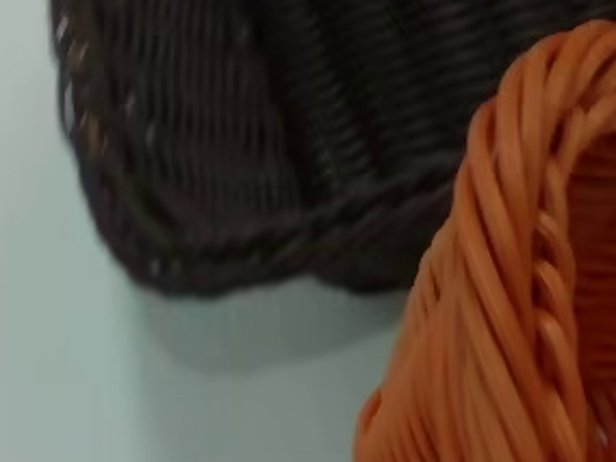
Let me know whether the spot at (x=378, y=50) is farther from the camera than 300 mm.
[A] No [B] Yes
B
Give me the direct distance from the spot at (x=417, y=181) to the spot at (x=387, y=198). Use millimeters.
9 mm.
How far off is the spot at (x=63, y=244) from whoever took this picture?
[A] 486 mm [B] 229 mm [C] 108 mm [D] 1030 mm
A
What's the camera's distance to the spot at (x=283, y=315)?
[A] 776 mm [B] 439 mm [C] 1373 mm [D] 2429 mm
B
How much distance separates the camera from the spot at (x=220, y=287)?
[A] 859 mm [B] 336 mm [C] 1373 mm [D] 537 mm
B
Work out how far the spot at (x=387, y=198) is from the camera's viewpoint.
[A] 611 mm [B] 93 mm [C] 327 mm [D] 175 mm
C
